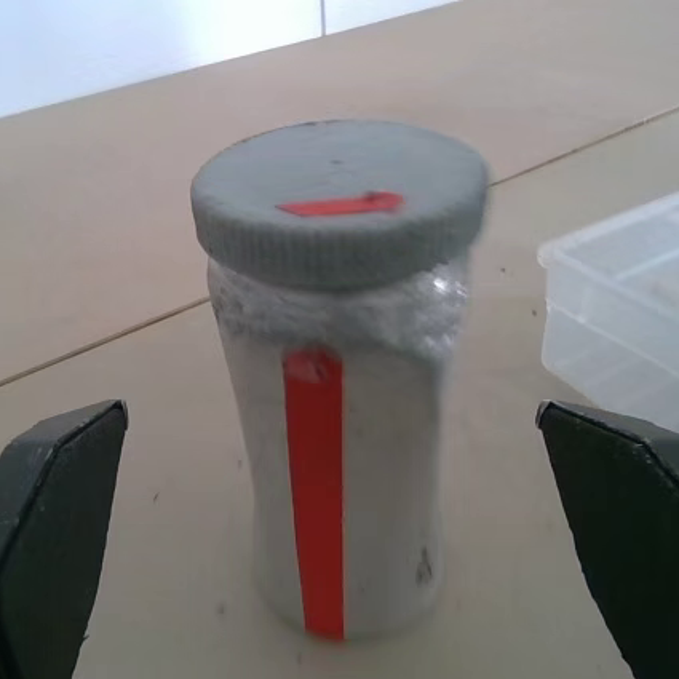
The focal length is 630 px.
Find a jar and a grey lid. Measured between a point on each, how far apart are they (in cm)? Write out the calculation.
Jar: at (336, 227), depth ≈ 9.1 cm
Grey lid: at (344, 158), depth ≈ 10.9 cm
Offset in the image plane ≈ 1.7 cm
Depth offset = 10.9 - 9.1 = 1.8 cm
Total distance = √(offset in the image plane² + depth offset²) = √(1.7² + 1.8²) = 2.5 cm
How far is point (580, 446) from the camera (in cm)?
9.0
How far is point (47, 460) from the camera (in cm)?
7.4
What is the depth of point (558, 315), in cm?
20.4
